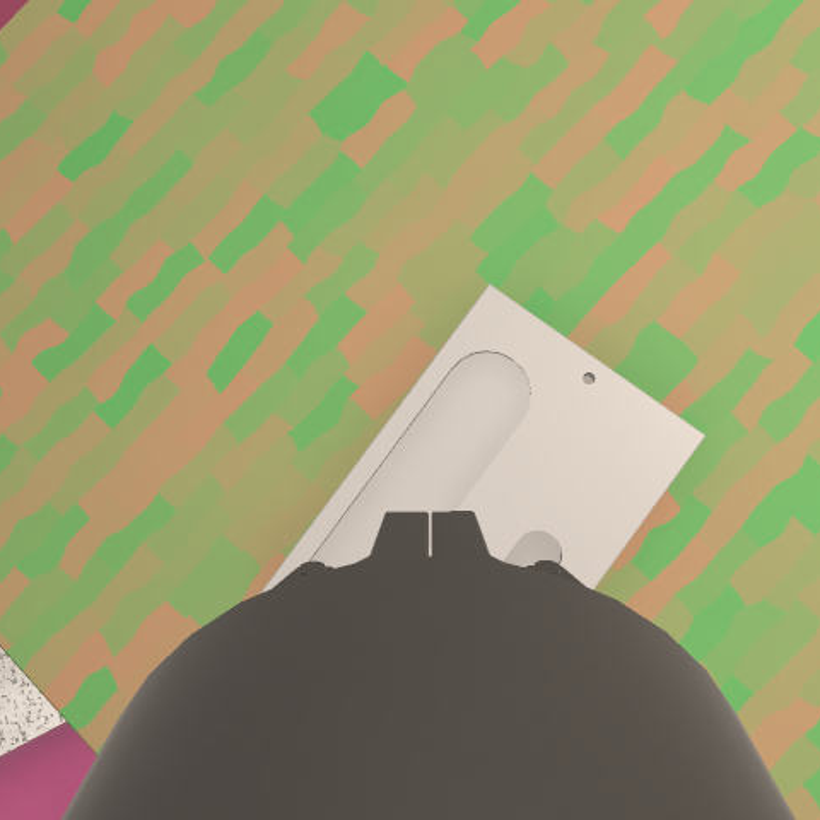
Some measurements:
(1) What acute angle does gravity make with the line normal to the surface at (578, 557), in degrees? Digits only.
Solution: 0
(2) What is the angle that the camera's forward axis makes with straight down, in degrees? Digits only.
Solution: 10
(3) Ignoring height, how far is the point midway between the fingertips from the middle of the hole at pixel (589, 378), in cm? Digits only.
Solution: 7
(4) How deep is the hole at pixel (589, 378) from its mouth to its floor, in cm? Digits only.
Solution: 1
